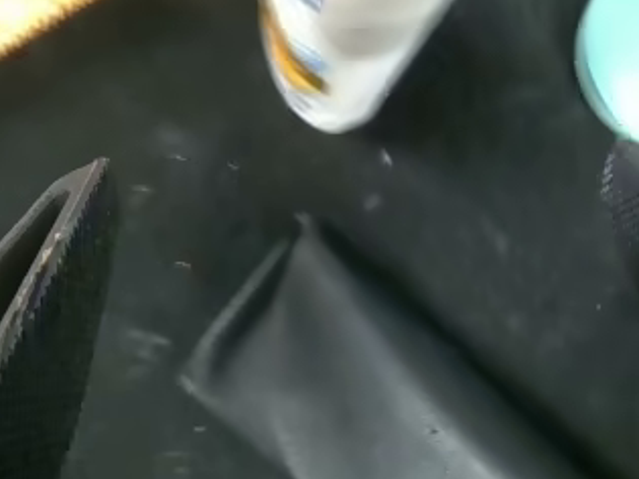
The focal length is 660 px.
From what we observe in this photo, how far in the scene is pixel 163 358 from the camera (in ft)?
0.745

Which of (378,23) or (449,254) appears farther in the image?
(449,254)

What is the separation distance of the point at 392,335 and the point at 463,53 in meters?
0.109

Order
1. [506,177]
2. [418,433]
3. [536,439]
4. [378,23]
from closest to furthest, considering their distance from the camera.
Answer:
1. [378,23]
2. [418,433]
3. [536,439]
4. [506,177]

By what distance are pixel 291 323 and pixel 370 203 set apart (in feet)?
0.195

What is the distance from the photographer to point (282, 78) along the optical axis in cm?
20.8

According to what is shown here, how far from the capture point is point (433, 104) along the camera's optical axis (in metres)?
0.236

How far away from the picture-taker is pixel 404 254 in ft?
0.765

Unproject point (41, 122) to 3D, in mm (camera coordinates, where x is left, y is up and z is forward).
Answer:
(98, 41, 227)

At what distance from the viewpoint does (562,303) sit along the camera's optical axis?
0.776ft

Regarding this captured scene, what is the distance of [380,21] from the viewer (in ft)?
0.399

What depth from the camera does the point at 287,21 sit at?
0.493ft

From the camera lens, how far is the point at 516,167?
9.35 inches

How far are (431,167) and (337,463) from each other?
10.5cm

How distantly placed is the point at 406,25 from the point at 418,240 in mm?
116

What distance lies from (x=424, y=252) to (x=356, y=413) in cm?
6.6

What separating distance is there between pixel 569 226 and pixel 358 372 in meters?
0.100

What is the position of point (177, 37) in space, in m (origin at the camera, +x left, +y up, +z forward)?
(0.051, 0.073, 0.231)

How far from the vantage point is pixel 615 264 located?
23.9 cm

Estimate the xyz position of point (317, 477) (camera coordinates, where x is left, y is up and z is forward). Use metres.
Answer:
(0.001, -0.071, 0.199)

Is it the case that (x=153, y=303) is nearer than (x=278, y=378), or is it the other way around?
(x=278, y=378)

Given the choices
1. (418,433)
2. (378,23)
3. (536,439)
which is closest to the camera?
(378,23)
